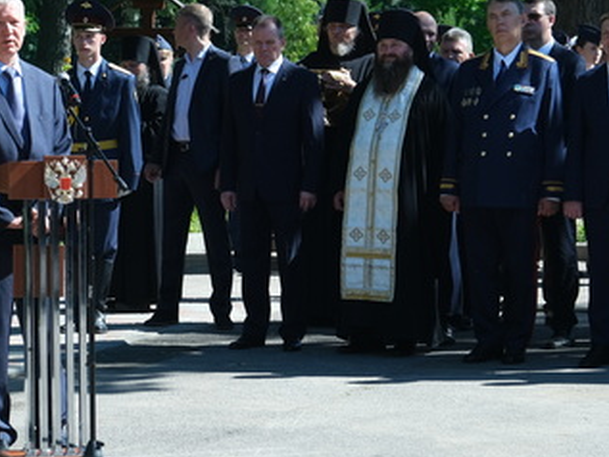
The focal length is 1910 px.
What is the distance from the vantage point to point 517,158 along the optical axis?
38.0 ft

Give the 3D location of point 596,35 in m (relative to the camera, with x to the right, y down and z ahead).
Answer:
(2.16, -1.43, 14.18)

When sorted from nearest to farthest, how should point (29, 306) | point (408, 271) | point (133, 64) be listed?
1. point (29, 306)
2. point (408, 271)
3. point (133, 64)

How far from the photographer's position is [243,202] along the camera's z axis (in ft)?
40.8

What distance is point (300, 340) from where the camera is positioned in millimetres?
12360

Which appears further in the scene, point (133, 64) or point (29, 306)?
point (133, 64)

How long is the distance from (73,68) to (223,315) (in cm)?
203

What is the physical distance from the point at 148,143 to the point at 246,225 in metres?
2.36

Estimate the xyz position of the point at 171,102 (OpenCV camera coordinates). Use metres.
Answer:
(-0.95, -0.91, 13.72)

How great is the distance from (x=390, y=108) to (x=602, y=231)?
1.55 m

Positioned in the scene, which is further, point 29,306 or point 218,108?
point 218,108

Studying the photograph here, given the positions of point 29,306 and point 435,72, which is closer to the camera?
point 29,306

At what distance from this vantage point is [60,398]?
26.7ft

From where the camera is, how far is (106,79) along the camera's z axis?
13051mm

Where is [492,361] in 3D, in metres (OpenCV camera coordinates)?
(1.15, 0.82, 11.72)

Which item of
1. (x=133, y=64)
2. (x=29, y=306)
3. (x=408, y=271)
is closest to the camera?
(x=29, y=306)

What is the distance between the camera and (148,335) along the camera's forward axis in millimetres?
13040

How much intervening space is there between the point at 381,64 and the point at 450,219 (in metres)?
1.12

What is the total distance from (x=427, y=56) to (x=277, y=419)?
364 cm

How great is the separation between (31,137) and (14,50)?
1.26 feet

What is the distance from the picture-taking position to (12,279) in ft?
27.3

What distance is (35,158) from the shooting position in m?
8.24

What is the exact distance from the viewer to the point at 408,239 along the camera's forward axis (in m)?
12.0
